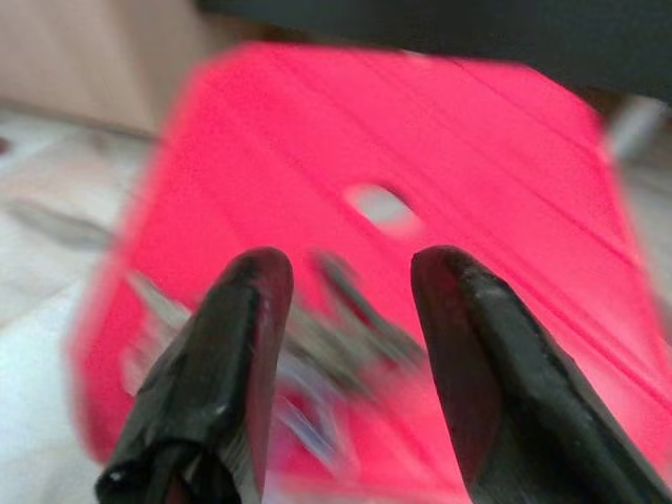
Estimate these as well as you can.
Which is closer to the camera if you compare the point at (x=268, y=204) and the blurred keys located at (x=347, y=335)?
Answer: The blurred keys located at (x=347, y=335).
What is the depth separation between the point at (x=347, y=357) and the point at (x=415, y=81), the farther of the two, in millimeters?
Answer: Roughly 100 millimetres.
Find which of the point at (x=457, y=229) and the point at (x=343, y=398) lies farther from the camera.
Answer: The point at (x=457, y=229).
Determine the distance from the point at (x=268, y=204) to the blurred keys located at (x=347, y=335). Answer in millimeters.
Answer: Roughly 86 millimetres.
1000 millimetres — is the point at (x=142, y=75) closer than that to the camera?
Answer: Yep.
Q: distance between the point at (x=347, y=357) and the point at (x=343, y=398), in millimeters?
Answer: Roughly 17 millimetres.
Is the camera more than 1800 millimetres away from the point at (x=22, y=203)?
Answer: Nope.
